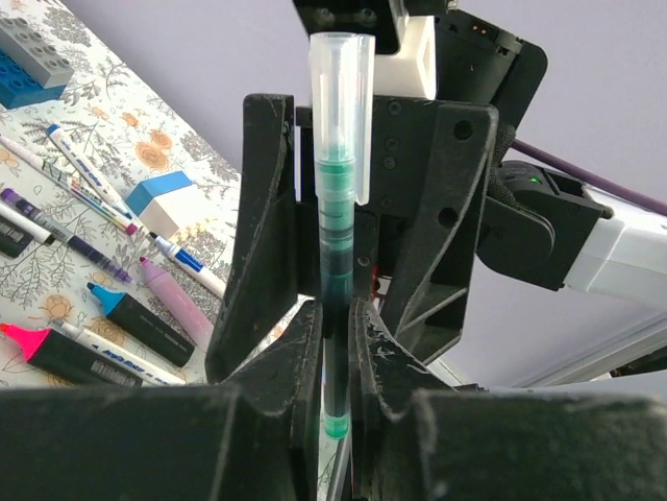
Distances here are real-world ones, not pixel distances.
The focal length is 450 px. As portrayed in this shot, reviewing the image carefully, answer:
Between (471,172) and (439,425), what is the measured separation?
0.145 m

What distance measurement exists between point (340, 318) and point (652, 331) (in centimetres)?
67.6

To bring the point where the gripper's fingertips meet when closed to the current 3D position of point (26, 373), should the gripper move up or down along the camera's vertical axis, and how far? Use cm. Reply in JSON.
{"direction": "down", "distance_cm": 6.0}

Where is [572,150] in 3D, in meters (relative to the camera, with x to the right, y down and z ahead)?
(0.305, -0.127, 0.560)

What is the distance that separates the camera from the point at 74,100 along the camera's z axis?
47.8cm

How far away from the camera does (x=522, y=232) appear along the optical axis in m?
0.245

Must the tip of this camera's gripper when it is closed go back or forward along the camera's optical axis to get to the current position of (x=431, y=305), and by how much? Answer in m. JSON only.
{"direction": "forward", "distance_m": 0.030}

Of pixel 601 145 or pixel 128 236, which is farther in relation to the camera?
pixel 601 145

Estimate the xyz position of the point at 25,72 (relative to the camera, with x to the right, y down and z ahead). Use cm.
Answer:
(-28.7, -16.6, 42.5)

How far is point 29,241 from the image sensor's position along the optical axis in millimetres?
339

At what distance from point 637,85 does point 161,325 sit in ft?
1.897

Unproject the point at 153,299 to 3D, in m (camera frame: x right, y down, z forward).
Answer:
(-0.160, 0.043, 0.403)

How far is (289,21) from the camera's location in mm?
556

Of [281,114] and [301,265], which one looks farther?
[301,265]

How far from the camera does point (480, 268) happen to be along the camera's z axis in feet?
2.187

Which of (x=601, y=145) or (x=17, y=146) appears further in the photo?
(x=601, y=145)

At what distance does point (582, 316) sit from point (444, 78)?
571mm

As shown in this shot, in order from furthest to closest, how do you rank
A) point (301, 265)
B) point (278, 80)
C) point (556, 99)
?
point (278, 80)
point (556, 99)
point (301, 265)

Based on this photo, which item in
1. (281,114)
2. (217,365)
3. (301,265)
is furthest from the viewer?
(301,265)

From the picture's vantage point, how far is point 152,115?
562 mm

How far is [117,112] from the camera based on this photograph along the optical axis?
0.518m

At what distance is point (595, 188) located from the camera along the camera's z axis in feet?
0.922

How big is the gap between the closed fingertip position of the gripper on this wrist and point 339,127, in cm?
6.3

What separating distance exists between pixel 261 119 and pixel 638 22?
51.0 cm

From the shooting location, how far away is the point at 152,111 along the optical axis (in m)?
0.568

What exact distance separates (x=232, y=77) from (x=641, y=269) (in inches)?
20.55

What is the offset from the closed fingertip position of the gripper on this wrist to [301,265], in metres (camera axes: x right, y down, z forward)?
(-0.018, -0.013, 0.073)
